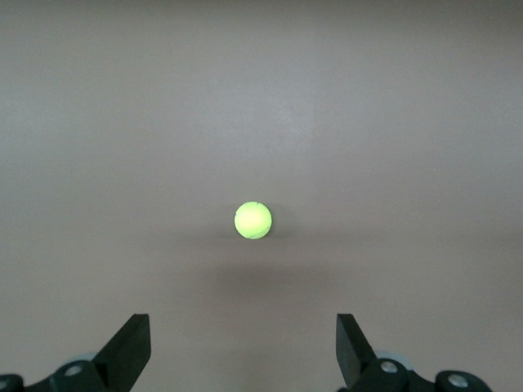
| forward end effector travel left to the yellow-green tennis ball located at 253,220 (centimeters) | 37.7 |
